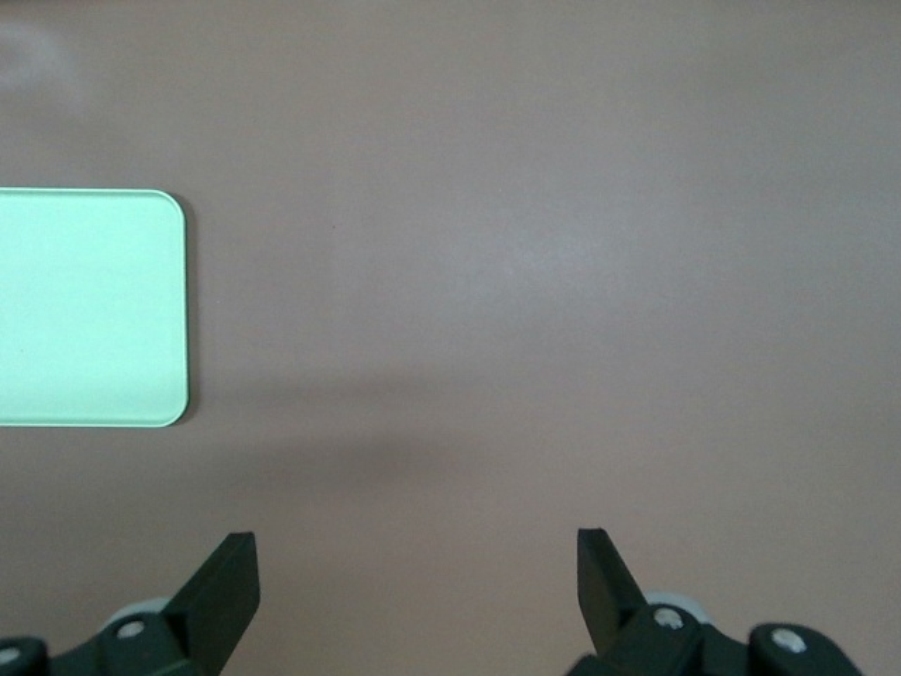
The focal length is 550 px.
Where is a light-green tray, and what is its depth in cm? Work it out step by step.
Location: (92, 259)
Edge pixels: (94, 190), (94, 426)
Apparent span = 426 - 190 = 236 px
Actual span: about 26.5 cm
Distance from the camera = focal length * actual span / apparent span = 550 * 26.5 / 236 = 61.8 cm
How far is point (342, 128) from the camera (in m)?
0.603
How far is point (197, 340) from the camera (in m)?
0.615
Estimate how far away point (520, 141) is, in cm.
60.4
